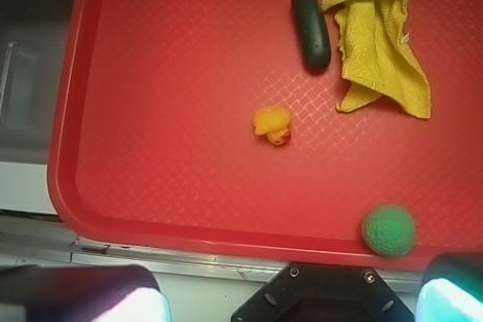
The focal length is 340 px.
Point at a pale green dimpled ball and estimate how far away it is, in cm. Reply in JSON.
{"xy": [389, 230], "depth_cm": 25.7}
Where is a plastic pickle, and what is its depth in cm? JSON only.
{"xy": [310, 31], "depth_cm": 28.4}
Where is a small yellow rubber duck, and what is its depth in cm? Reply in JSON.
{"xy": [273, 126], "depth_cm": 28.0}
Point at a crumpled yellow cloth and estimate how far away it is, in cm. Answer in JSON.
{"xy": [381, 37], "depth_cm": 28.9}
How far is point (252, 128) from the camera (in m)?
0.293
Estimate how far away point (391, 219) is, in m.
0.261
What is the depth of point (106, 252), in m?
0.285
